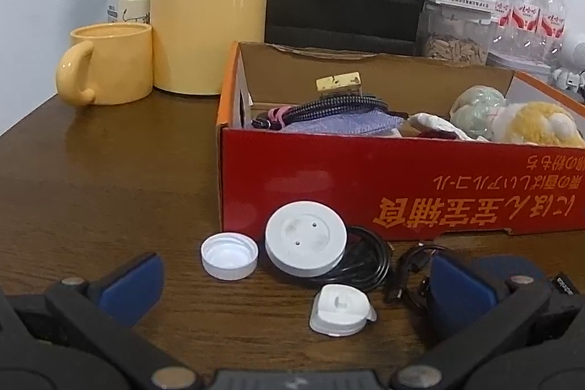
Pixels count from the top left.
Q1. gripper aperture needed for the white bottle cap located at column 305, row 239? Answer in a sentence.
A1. The real-world width of the white bottle cap located at column 305, row 239 is close to 1.6 inches.

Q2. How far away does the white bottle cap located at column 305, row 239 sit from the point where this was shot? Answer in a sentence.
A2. The camera depth at the white bottle cap located at column 305, row 239 is 8.0 inches.

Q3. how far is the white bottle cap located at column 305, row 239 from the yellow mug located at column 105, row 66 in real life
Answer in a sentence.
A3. The yellow mug located at column 105, row 66 and the white bottle cap located at column 305, row 239 sit about 12.4 inches from each other.

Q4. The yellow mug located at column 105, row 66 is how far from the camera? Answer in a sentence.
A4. The distance between the lens and the yellow mug located at column 105, row 66 is 15.9 inches.

